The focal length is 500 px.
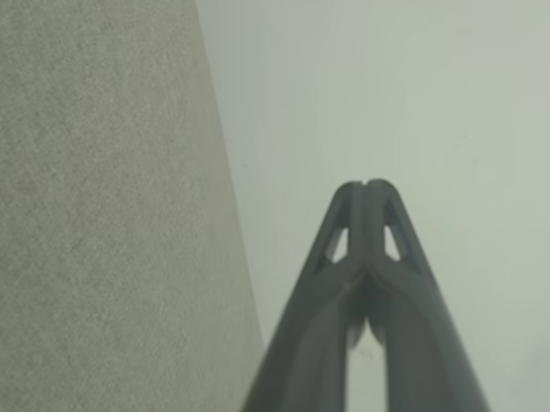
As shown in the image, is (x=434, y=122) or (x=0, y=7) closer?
(x=0, y=7)

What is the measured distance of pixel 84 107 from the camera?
0.797 ft

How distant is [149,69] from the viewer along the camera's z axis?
0.30m

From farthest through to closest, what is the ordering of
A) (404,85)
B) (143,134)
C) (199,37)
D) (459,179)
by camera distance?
(459,179)
(404,85)
(199,37)
(143,134)

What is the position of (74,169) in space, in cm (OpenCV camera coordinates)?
(-8.6, -1.7, 24.0)

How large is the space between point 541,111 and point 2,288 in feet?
1.95

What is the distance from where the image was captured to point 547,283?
77.1 cm

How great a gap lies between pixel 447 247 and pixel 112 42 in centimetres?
61.8

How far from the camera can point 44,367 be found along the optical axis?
0.23m

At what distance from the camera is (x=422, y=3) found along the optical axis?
52.7cm

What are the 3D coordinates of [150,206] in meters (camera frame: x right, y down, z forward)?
(-0.070, -0.001, 0.309)

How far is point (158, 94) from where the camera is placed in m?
0.32

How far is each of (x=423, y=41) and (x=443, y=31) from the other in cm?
2.6

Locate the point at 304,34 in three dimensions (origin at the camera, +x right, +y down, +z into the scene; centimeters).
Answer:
(3.2, -20.2, 57.7)

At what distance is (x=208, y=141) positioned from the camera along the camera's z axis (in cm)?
40.1

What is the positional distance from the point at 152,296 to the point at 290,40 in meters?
0.38

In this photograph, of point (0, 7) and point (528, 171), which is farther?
point (528, 171)

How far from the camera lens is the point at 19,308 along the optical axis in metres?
0.21

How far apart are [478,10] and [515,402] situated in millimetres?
813

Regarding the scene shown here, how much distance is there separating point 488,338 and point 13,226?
0.86 m

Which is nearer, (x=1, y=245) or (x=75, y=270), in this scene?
(x=1, y=245)

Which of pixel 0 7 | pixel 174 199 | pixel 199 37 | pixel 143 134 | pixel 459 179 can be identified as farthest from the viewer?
pixel 459 179

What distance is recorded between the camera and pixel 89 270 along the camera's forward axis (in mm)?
253
